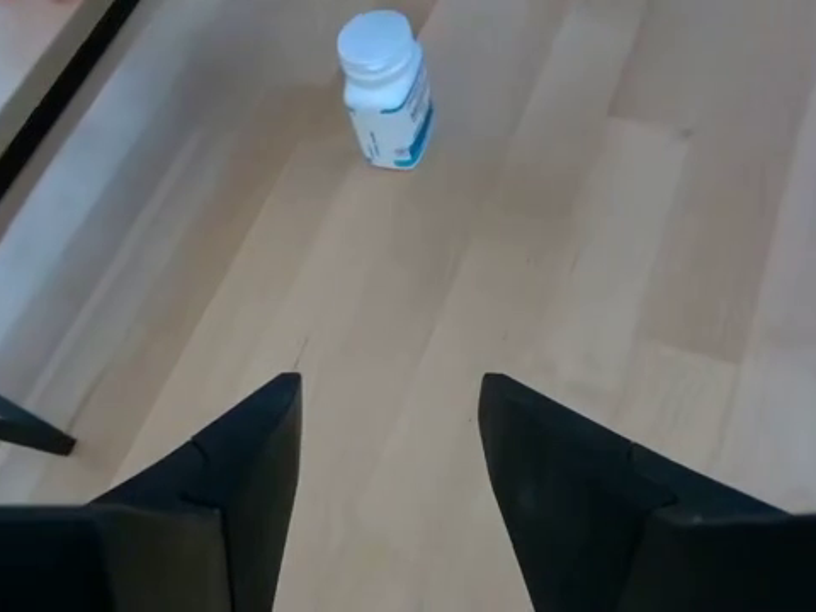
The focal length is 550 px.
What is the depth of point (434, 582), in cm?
25.3
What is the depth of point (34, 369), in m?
0.372
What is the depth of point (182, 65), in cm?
46.0
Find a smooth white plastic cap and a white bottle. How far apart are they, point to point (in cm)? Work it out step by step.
Smooth white plastic cap: pixel (374, 36), depth ≈ 28.7 cm
White bottle: pixel (386, 94), depth ≈ 29.7 cm
Offset in the image plane ≈ 2.7 cm
Depth offset = 29.7 − 28.7 = 1.0 cm
Distance = √(offset in the image plane² + depth offset²) = √(2.7² + 1.0²) = 2.9 cm
